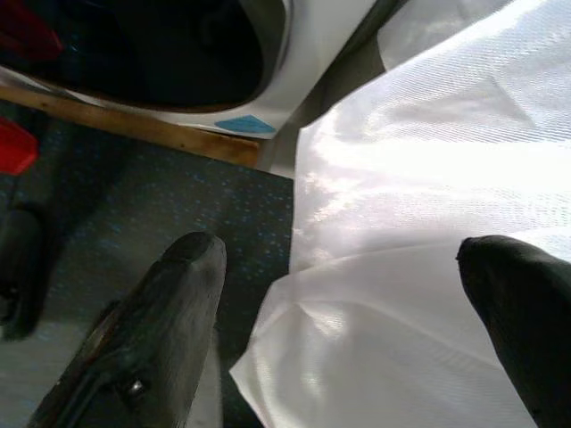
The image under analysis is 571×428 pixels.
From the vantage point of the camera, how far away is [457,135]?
178 millimetres

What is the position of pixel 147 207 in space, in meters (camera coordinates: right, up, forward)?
(-0.232, 0.005, 0.603)

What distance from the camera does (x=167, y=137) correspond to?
685 mm

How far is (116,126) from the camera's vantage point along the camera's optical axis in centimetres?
66.5

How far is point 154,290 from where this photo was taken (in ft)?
0.218

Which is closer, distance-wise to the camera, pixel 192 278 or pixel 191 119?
pixel 192 278

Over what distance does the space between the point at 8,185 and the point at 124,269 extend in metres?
0.222

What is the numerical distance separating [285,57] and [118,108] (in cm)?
40.7

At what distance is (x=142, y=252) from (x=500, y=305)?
58.9 cm

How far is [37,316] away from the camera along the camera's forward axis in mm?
557

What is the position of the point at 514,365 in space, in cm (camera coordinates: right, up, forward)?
(5.0, -3.4, 8.0)

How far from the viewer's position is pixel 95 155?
60.0 cm

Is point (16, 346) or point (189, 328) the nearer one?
point (189, 328)

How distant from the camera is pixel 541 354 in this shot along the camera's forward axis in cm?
7.0

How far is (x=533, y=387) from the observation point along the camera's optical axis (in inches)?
2.87

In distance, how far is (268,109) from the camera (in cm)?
51.8

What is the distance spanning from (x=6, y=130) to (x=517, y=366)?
0.683 m

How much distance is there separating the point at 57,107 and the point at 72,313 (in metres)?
0.367

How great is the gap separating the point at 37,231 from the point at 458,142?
0.609 metres

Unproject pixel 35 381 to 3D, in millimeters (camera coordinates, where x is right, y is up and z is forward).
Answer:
(-387, -263, 555)

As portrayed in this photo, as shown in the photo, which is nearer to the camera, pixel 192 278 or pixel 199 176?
pixel 192 278
